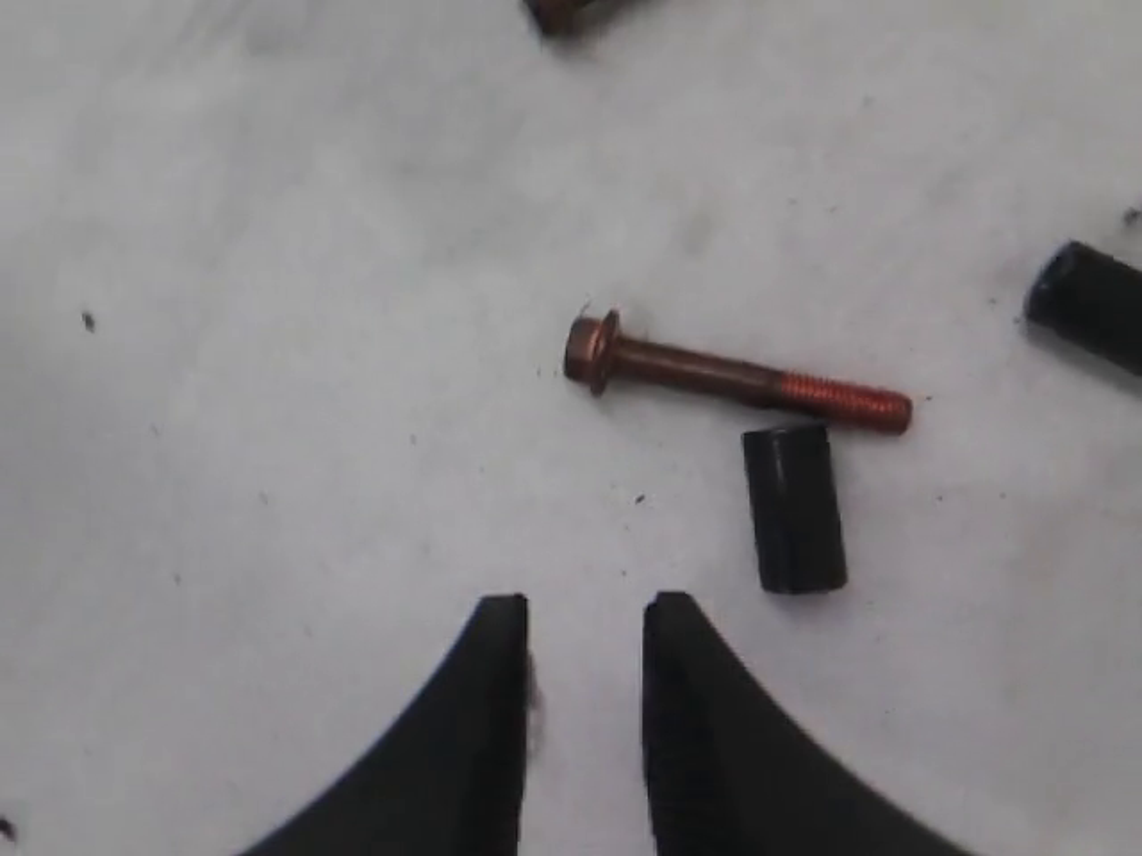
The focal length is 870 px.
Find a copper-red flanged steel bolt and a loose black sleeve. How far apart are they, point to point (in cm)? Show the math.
Copper-red flanged steel bolt: pixel (732, 378), depth ≈ 18.9 cm
Loose black sleeve: pixel (793, 507), depth ≈ 18.0 cm
Difference across the image ≈ 2.9 cm
Depth difference = 18.9 - 18.0 = 0.9 cm
Distance = √(difference across the image² + depth difference²) = √(2.9² + 0.9²) = 3.0 cm
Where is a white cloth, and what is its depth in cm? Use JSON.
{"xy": [270, 270], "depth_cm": 21.9}
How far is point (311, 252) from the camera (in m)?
0.22
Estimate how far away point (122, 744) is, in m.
0.22
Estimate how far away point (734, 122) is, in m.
0.20
